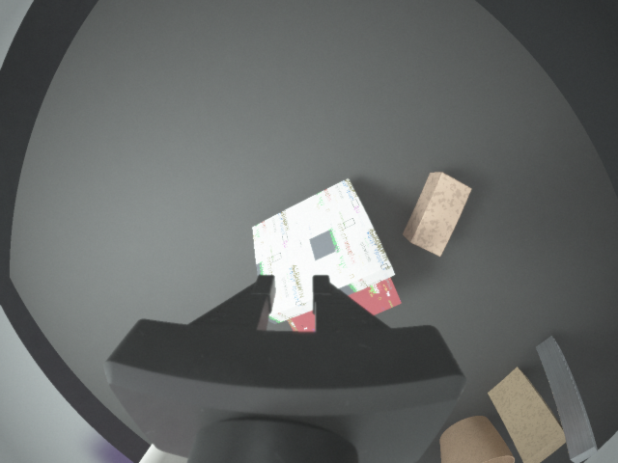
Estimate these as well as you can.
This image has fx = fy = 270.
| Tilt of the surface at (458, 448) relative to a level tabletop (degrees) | 83 |
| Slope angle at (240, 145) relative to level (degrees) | 0 |
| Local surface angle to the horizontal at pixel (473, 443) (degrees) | 84 |
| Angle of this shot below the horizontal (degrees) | 76 |
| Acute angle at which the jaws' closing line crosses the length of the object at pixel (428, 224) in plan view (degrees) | 67 |
